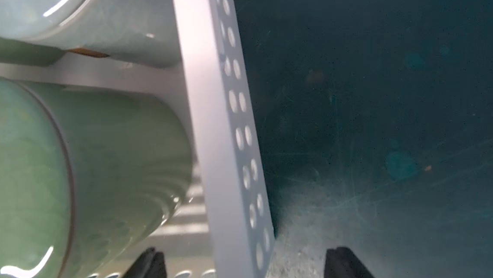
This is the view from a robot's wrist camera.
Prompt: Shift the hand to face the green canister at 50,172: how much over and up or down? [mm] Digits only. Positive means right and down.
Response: -68, -27

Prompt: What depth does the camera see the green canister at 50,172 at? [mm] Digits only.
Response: 97

